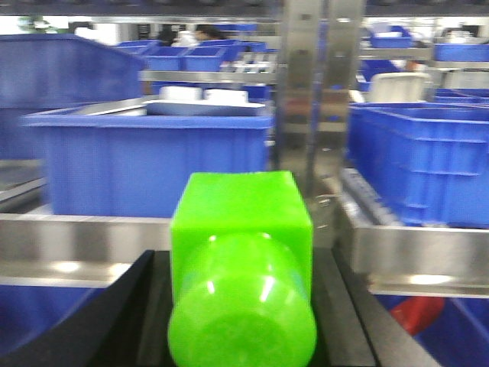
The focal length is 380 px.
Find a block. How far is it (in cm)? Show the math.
Pixel: (240, 222)
Opposite edges: (171, 269), (312, 269)
Apparent size = 312 - 171 = 141 px
True size ≈ 3.4 cm
Distance = focal length × true size / apparent size = 380 × 3.4 / 141 = 9.2 cm
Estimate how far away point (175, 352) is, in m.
0.082
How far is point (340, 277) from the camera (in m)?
0.101
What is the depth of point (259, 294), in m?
0.078
